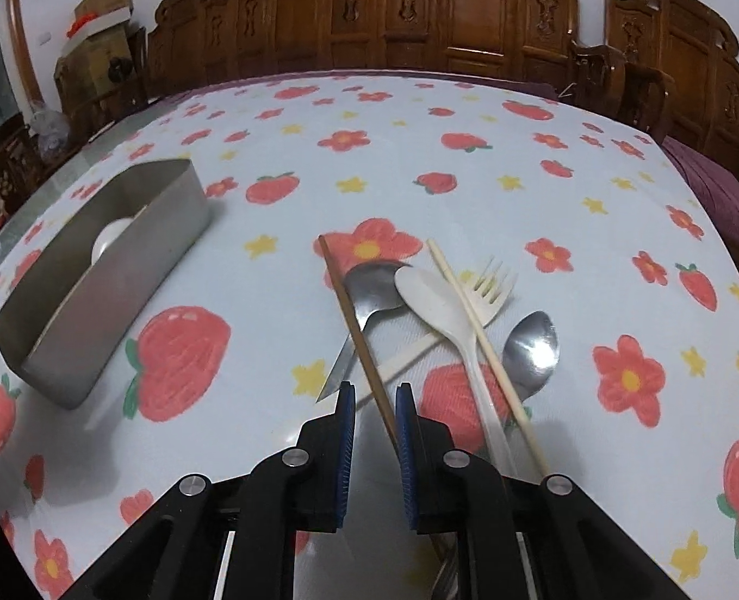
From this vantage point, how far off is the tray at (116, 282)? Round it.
17 cm
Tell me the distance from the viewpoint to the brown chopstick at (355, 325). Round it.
17 cm
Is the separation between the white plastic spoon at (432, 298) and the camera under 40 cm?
Yes
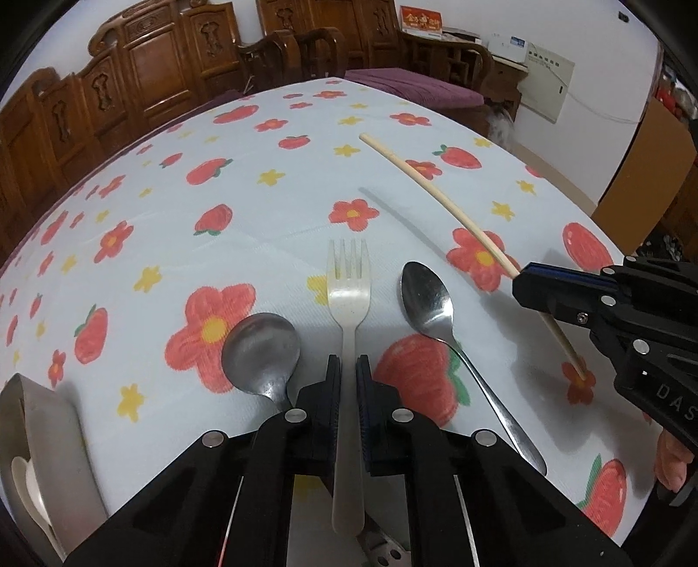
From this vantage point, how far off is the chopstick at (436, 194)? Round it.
13 cm
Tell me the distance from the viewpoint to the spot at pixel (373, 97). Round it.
35 cm
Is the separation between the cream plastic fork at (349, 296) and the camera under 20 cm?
Yes
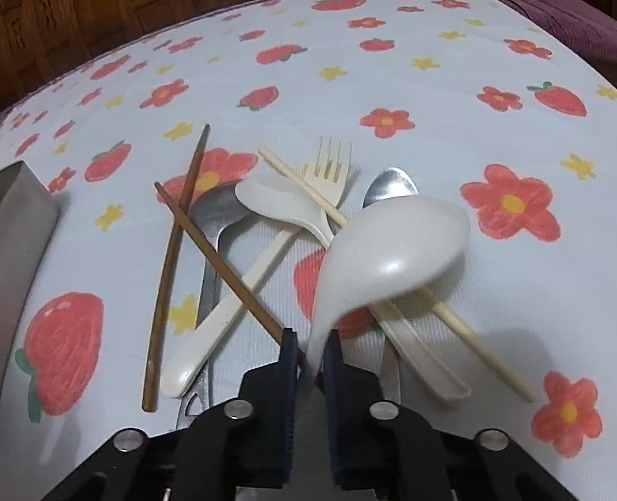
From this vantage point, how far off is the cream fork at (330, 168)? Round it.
20 cm
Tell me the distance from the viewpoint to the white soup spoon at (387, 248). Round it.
12 cm
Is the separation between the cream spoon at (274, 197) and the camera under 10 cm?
No
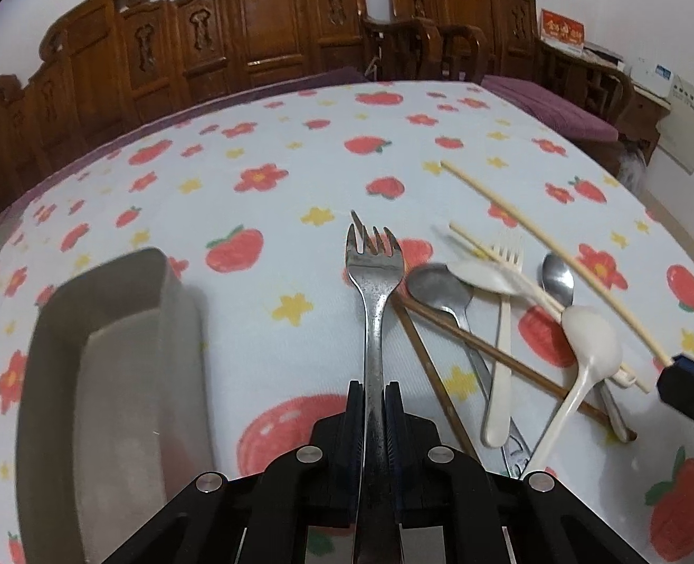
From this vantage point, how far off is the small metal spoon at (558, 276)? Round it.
19 cm
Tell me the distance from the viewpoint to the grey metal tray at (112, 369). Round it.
18 cm
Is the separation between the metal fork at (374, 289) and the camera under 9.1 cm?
No
